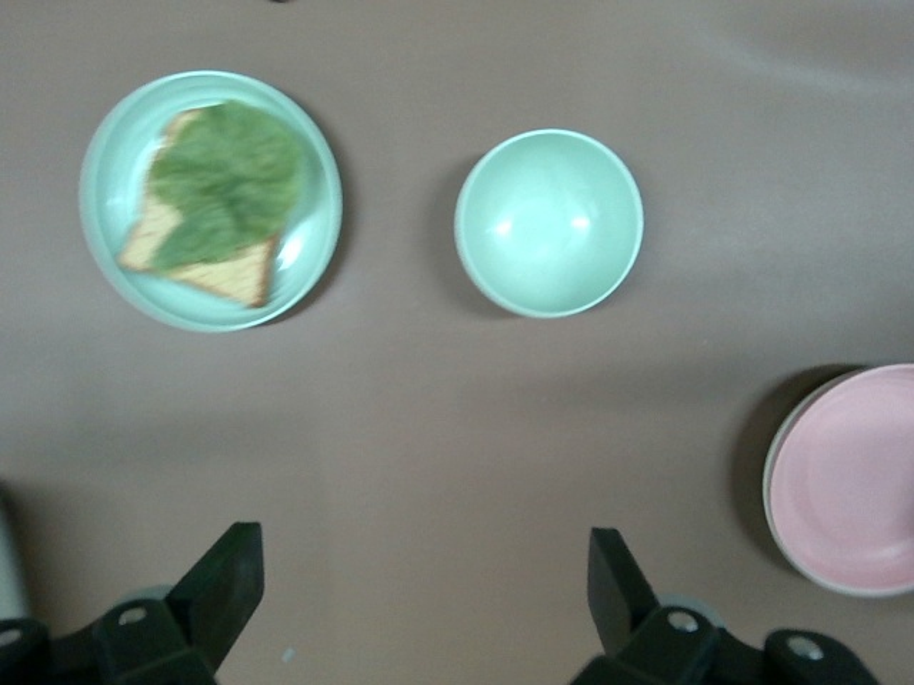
Along the approach direction, how far is the blue plate at x=124, y=143 past the fingertips? In inches, please. No need to be exact.

11 in

Give me the range from the camera to the pink plate at x=839, y=470. In inches, please. No need to be exact.

18 in

Is the blue plate at x=124, y=143 left or right of the gripper, and by how much? In inches, please. No need to be exact.

left: 10 in

What forward distance along the gripper's axis separates the fingertips from the bread slice at x=243, y=278? In inches, please. No need to be exact.

11 in

how much sideways and how much vertical for the gripper to target the bread slice at x=243, y=278
In inches, please. No need to be exact.

left: 6 in; up: 4 in

